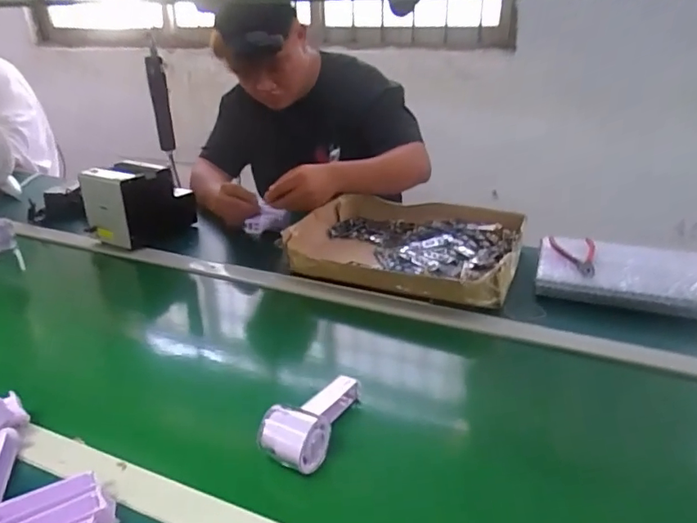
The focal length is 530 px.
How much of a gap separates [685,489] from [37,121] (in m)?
1.971

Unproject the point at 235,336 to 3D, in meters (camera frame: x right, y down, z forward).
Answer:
(-0.538, 0.355, 2.522)

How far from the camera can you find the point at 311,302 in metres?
0.919

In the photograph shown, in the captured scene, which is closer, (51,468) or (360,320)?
(51,468)

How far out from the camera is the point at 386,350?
2155mm

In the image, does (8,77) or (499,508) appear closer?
(499,508)

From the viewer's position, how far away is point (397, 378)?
2225 mm

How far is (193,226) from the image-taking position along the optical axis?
1189 millimetres

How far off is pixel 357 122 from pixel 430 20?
40.40 inches

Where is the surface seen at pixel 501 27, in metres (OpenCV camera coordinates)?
(0.561, -0.863, 1.956)

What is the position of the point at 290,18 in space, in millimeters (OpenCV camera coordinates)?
(-126, -530, 1158)

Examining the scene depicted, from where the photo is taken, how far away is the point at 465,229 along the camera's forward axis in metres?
1.022

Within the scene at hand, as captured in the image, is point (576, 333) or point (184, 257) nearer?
point (576, 333)

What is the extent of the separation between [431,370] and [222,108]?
129.3cm

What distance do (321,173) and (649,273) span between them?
0.617 meters

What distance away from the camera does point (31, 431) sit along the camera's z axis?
603 mm

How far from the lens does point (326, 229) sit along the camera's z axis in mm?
1090

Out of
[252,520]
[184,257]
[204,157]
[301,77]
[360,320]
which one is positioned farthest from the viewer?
[204,157]

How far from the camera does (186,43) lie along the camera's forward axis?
2464 millimetres

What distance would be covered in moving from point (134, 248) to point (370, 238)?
0.478 m

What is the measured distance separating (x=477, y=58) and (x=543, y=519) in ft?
5.792

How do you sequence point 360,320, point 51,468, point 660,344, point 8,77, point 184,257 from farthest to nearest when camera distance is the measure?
point 8,77
point 184,257
point 360,320
point 660,344
point 51,468

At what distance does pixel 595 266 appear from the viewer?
877mm
